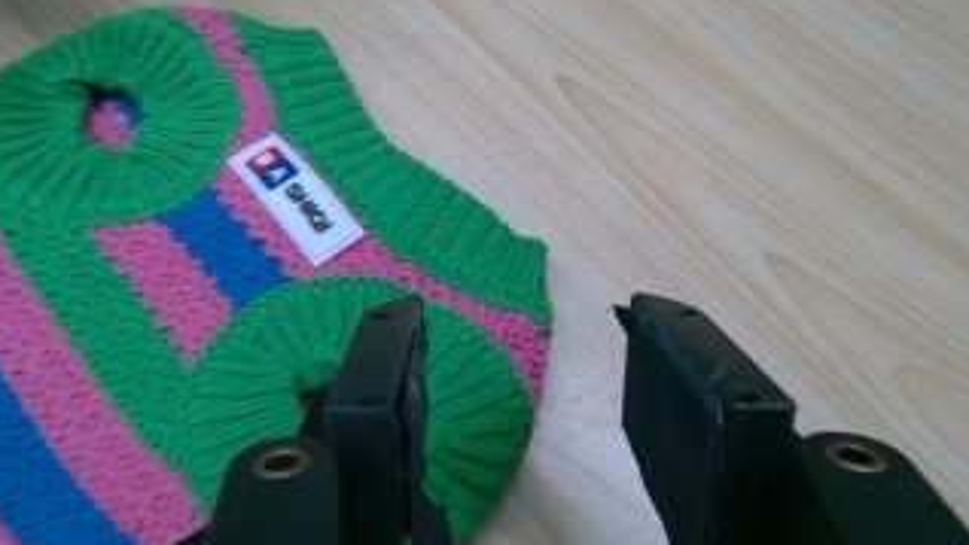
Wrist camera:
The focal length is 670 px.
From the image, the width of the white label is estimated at 0.014 m.
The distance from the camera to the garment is 0.143 m.
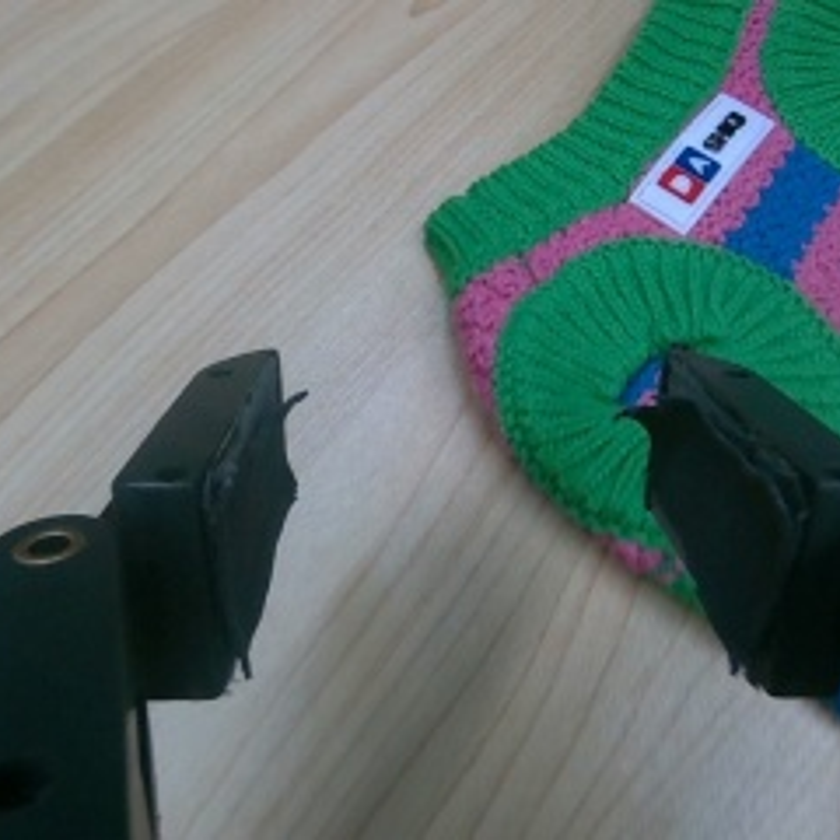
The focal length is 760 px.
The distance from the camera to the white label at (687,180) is 0.160 m.
